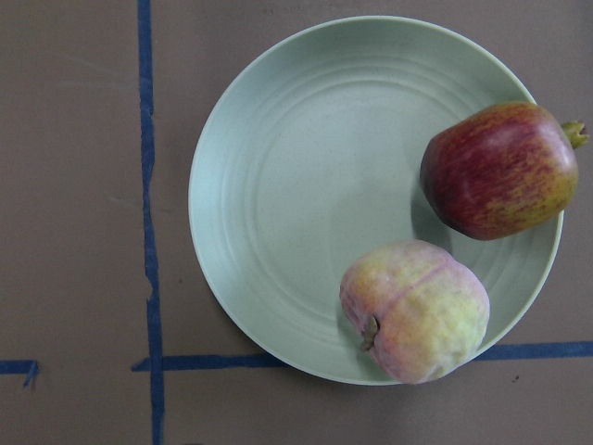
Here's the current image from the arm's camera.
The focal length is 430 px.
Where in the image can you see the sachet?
I can't tell, because I don't see any sachet.
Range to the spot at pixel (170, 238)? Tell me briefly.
12.1 in or so.
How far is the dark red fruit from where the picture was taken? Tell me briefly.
Somewhere near 8.5 in.
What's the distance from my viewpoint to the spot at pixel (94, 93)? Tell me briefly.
Estimated at 12.4 in.
